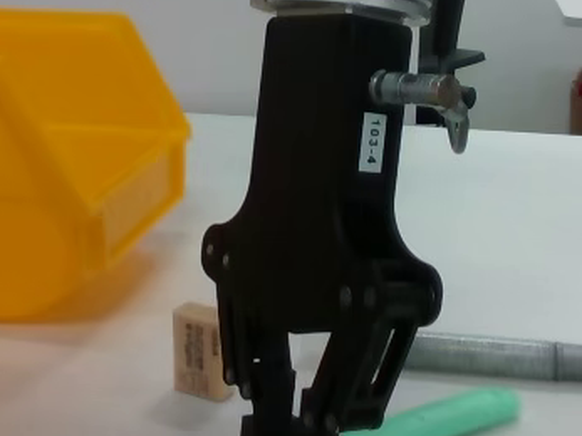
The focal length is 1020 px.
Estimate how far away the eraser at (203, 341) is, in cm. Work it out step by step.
Physical size ≈ 3.6 cm
Opposite edges: (203, 304), (203, 398)
Size in pixels = 398 − 304 = 94 px
Distance = focal length × physical size / size in pixels = 1020 × 3.6 / 94 = 39.1 cm
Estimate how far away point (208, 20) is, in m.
0.844
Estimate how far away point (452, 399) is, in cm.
36.4
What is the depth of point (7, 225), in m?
0.427
